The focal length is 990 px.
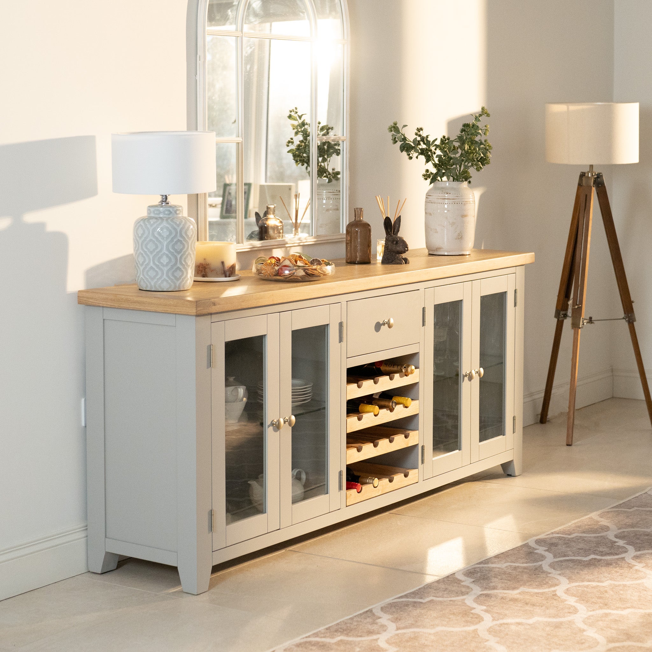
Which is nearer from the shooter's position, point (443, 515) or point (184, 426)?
point (184, 426)

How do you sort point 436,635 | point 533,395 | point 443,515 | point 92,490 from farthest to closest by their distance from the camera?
point 533,395 → point 443,515 → point 92,490 → point 436,635

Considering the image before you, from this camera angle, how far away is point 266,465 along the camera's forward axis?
3.20 meters

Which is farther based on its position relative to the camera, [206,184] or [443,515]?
[443,515]

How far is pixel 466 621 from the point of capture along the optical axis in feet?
9.20

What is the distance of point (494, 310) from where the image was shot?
4.21 meters

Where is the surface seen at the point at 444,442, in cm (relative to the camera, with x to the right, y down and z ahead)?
(48, 47, 400)

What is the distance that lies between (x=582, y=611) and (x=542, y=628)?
0.19 m

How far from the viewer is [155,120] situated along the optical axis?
3.34 meters

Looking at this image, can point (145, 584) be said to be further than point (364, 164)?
No

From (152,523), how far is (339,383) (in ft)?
2.67

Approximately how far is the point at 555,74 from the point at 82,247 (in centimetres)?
317

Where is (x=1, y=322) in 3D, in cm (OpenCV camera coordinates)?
(-97, -1, 296)

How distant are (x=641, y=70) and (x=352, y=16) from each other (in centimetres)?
247

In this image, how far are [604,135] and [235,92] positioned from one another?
2121mm

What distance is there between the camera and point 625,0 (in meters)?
5.83

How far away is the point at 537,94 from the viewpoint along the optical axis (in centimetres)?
521

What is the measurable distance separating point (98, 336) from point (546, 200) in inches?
121

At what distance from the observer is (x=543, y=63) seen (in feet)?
17.2

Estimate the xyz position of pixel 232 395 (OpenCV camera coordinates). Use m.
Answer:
(-0.29, 0.22, 3.10)

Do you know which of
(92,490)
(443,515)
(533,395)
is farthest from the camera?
(533,395)

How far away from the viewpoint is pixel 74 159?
10.2 feet

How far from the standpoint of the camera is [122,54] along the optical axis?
322 centimetres
